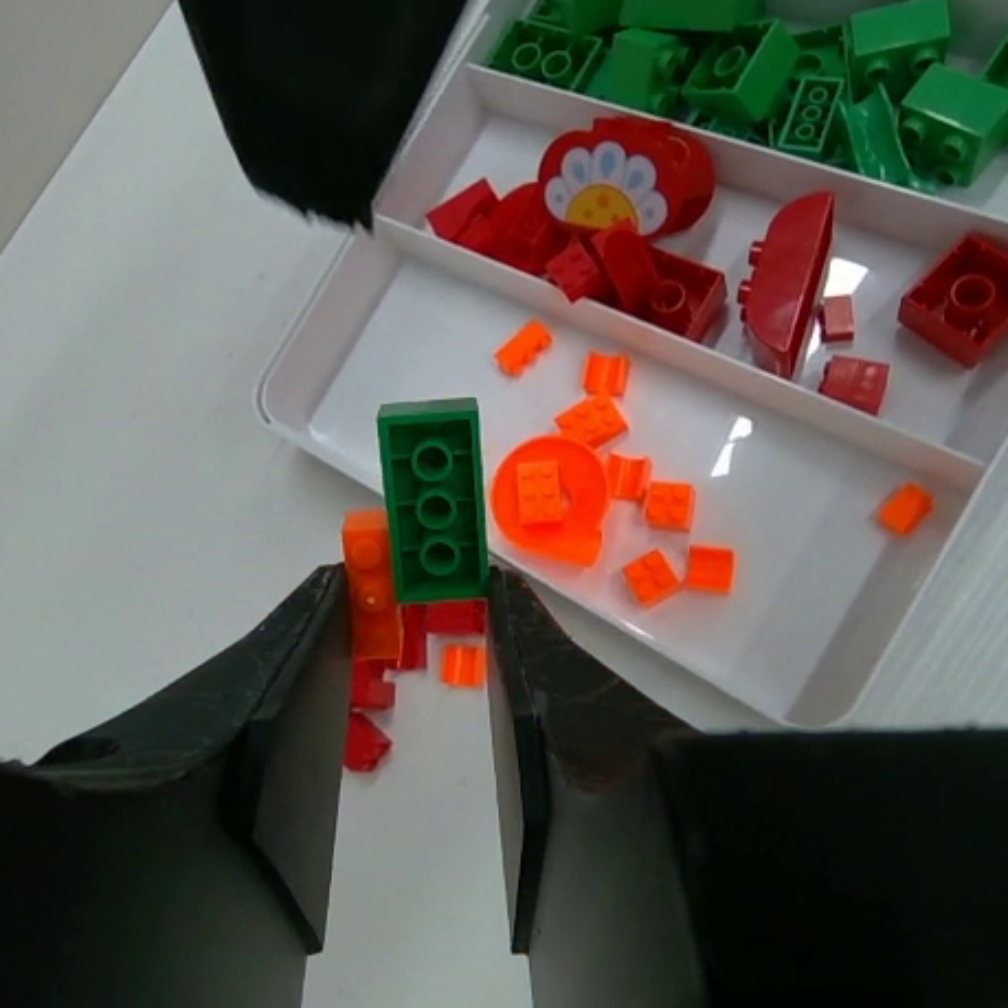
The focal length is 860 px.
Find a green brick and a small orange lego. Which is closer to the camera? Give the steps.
Green brick: pixel (431, 446), depth ≈ 13.3 cm
Small orange lego: pixel (910, 504), depth ≈ 29.2 cm
Comparison: 13.3 < 29.2
Closer: green brick
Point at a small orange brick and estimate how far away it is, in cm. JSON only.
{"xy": [651, 574], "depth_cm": 31.6}
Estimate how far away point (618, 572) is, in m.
0.331
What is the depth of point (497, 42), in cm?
38.9
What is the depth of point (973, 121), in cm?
29.3
